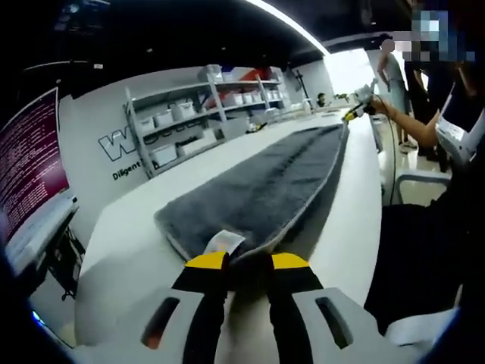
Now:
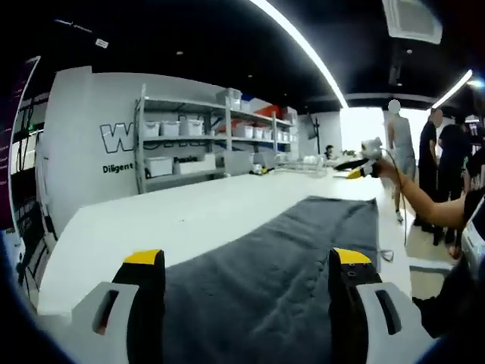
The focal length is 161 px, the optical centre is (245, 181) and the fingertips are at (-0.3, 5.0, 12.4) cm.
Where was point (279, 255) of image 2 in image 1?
[264, 165]
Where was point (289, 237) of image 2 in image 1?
[272, 155]
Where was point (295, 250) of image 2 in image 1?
[276, 160]
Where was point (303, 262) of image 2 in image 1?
[281, 164]
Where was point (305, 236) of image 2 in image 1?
[285, 151]
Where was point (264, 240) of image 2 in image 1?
[254, 161]
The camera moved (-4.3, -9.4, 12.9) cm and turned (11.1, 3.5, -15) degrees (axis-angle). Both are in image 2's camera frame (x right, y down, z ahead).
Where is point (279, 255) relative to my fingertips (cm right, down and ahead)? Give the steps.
In image 1: (264, 165)
Lens distortion: too large to triangulate
Depth by eye ≈ 27.6 cm
Right of the camera ≈ 6.3 cm
Down from the camera ≈ 14.0 cm
Offset = (right, down, depth) − fingertips = (6.3, 14.0, 27.6) − (-0.3, 5.0, 12.4) = (6.6, 9.0, 15.2) cm
Between the fingers? no
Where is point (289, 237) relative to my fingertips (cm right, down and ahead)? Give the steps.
In image 1: (272, 155)
Lens distortion: too large to triangulate
Depth by eye ≈ 33.8 cm
Right of the camera ≈ 9.7 cm
Down from the camera ≈ 12.6 cm
Offset = (right, down, depth) − fingertips = (9.7, 12.6, 33.8) − (-0.3, 5.0, 12.4) = (10.0, 7.6, 21.4) cm
Between the fingers? no
